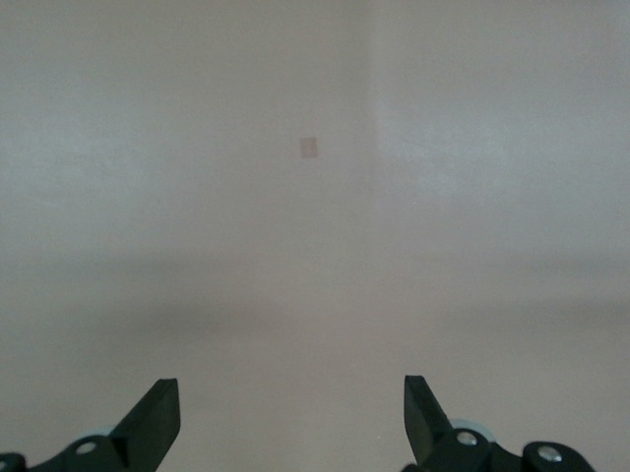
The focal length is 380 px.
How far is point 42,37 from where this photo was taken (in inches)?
20.47

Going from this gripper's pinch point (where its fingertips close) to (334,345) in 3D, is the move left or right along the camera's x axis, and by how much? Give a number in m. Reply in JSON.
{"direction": "right", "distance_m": 0.035}

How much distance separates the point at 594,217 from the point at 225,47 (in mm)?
602

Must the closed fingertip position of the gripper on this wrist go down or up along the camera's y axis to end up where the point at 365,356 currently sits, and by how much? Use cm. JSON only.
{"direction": "down", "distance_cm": 12.1}

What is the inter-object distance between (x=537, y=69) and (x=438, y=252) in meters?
0.300

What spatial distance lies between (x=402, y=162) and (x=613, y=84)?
12.95 inches

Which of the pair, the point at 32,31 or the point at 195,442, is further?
the point at 195,442

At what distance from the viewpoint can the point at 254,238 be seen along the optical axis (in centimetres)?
56.8

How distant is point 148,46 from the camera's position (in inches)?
20.71

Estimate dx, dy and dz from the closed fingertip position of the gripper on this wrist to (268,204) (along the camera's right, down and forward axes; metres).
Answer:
(-0.063, -0.116, 0.399)

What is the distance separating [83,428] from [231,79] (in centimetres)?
58.4

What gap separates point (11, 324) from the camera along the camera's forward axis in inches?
22.49

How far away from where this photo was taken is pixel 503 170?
56.6cm

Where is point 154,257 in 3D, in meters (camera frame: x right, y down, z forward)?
(-0.244, 0.025, 0.566)

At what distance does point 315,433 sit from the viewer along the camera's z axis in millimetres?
613

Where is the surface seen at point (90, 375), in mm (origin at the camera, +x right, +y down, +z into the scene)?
(-354, 210, 587)

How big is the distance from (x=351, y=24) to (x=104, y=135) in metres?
0.383

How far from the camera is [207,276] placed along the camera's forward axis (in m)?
0.573

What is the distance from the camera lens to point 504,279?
0.589 meters

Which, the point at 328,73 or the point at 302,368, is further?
the point at 302,368

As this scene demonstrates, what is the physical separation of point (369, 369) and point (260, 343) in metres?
0.177

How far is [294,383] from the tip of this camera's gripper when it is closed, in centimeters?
46.9

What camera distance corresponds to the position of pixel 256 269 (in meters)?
0.575

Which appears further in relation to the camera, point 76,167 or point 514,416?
point 514,416

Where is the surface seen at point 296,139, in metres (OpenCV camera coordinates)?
(-0.031, -0.146, 0.550)
